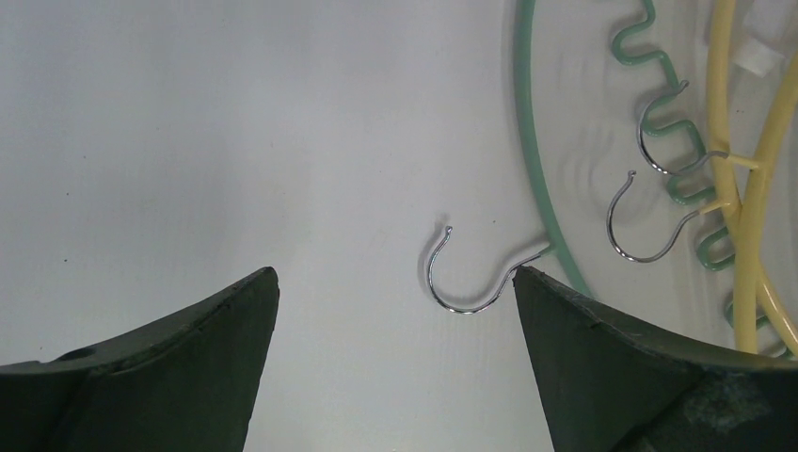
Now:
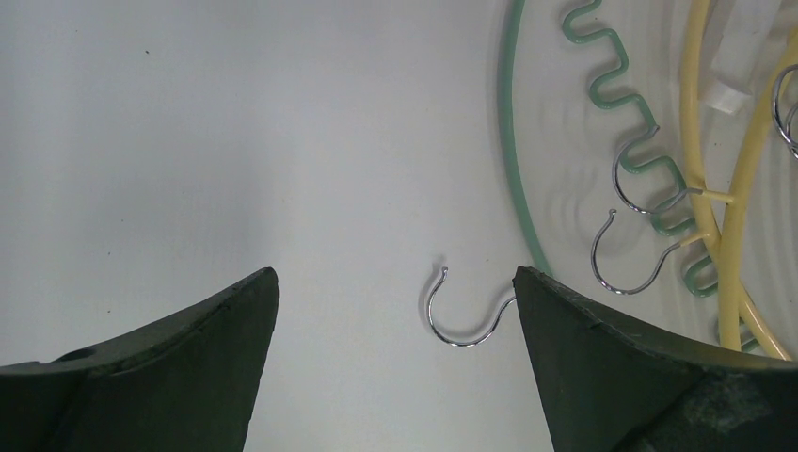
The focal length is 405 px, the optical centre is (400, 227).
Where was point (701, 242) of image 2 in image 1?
[719, 212]
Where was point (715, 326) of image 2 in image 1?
[727, 300]
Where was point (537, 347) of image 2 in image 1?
on the gripper
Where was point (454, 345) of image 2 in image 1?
[454, 311]
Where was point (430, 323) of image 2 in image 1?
[430, 287]
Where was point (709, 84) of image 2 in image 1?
[741, 40]
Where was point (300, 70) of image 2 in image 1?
out of view
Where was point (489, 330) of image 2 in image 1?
[493, 297]
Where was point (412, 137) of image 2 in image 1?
[419, 83]
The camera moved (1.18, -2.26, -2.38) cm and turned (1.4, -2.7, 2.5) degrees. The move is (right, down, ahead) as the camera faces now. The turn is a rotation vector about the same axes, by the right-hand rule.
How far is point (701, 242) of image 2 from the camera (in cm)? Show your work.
Match in image 1: (719, 212)
Lens distortion: small
With the camera's turn undone = (719, 212) rotated by (-1.4, 2.7, -2.5) degrees = (750, 207)
Parallax in x = 750 - 701 = 49 px
Pixels from centre = 750 - 400 = 350 px
Depth = (focal length × move right - pixels from centre × move ahead) / parallax = (405 × 1.18 - 350 × (-2.38)) / 49 = (477.9 - (-833)) / 49 = 1310.9 / 49 = 26.8 cm
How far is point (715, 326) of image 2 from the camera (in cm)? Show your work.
Match in image 1: (727, 300)
Lens distortion: small
With the camera's turn undone = (727, 300) rotated by (-1.4, 2.7, -2.5) degrees = (765, 298)
Parallax in x = 765 - 715 = 50 px
Pixels from centre = 765 - 400 = 365 px
Depth = (focal length × move right - pixels from centre × move ahead) / parallax = (405 × 1.18 - 365 × (-2.38)) / 50 = (477.9 - (-868.7)) / 50 = 1346.6 / 50 = 26.9 cm
